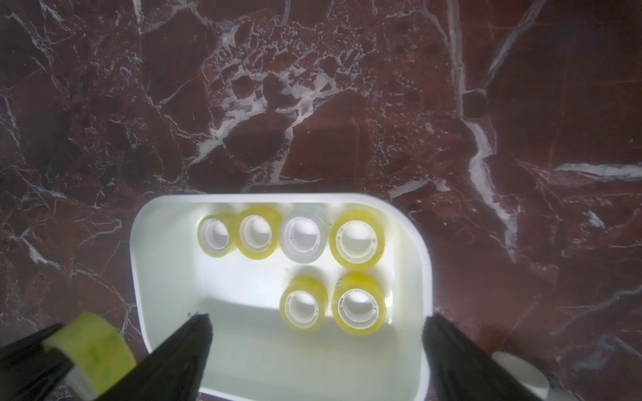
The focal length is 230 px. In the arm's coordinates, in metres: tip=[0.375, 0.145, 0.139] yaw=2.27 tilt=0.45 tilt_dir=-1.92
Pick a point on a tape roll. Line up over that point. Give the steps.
Tape roll: pixel (357, 299)
Spot straight below the gripper: (345, 248)
Gap right in the picture: about 0.012 m
Gap up in the picture: about -0.052 m
Picture right, in the arm's axes = (cos(yaw), sin(yaw)) = (cos(2.27), sin(2.27)) = (-0.644, 0.765)
Picture up, in the arm's axes = (-sin(yaw), cos(yaw)) = (-0.765, -0.644)
Move = gap right * picture right + gap up * picture up = 0.012 * (-0.644, 0.765) + (-0.052) * (-0.765, -0.644) = (0.032, 0.043) m
New position = tip + move = (0.375, 0.145) + (0.032, 0.043) = (0.407, 0.188) m
Length of the move = sqrt(0.032^2 + 0.043^2) = 0.054 m
Lined up to begin with (within 0.02 m)? 0.054 >= 0.02, so no
